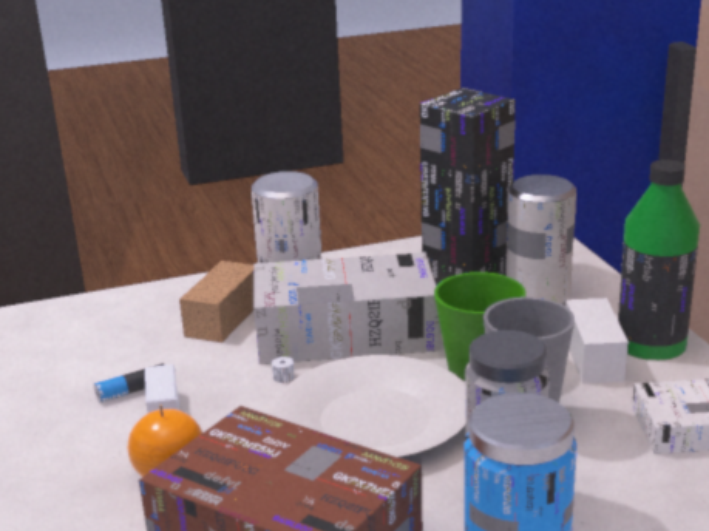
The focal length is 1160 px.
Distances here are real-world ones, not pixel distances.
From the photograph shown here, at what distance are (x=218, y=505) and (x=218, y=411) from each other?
22.9 centimetres

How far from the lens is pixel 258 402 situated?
1026 mm

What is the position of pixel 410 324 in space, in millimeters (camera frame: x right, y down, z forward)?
(52, 56, 1081)

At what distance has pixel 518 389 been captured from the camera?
0.810m

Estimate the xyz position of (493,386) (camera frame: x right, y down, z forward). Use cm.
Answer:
(9.8, 8.6, 81.3)

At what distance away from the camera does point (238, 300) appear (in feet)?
3.776

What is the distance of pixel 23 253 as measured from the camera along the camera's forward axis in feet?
8.961

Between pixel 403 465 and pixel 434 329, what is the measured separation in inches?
10.90

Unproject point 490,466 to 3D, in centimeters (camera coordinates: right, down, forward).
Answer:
(8.7, 12.8, 73.1)

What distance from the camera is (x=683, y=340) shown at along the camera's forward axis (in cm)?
106.4

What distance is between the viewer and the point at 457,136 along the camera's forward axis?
1.120 meters

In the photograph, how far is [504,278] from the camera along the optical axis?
1.059 m

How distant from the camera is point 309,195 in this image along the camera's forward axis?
1.158 m

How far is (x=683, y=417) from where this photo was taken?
92.6 cm
